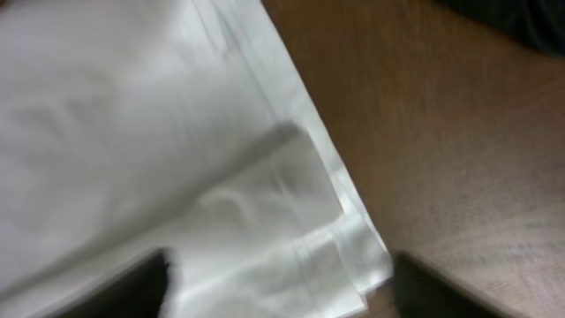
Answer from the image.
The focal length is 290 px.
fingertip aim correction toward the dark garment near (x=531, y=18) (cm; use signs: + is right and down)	[10.8, -7.5]
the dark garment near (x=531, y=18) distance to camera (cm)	12.2
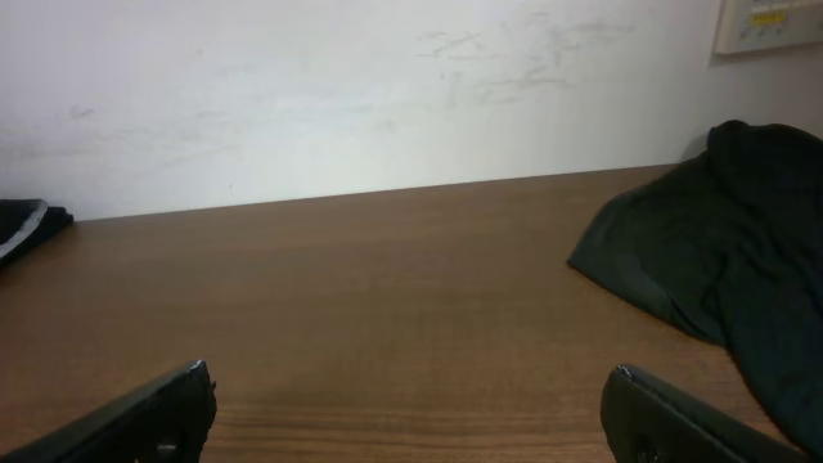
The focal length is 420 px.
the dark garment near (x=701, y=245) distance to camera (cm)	39.9
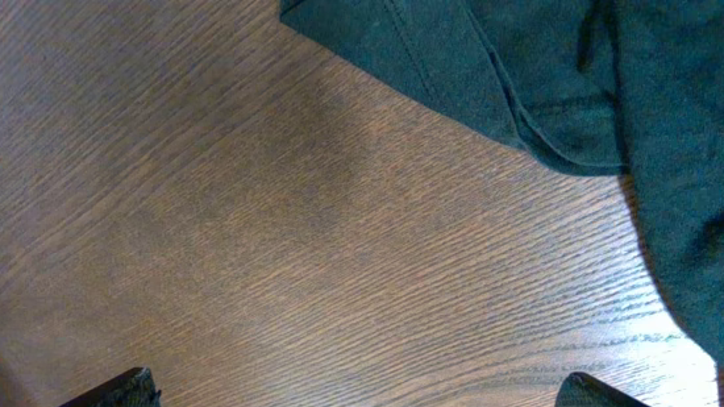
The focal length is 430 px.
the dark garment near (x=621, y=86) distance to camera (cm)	14.8
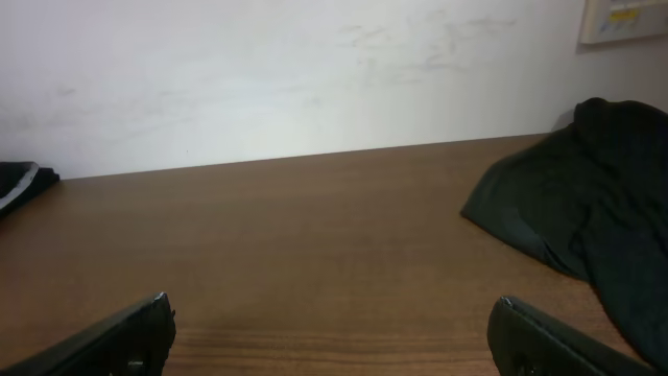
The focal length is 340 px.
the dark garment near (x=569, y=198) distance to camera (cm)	39.9
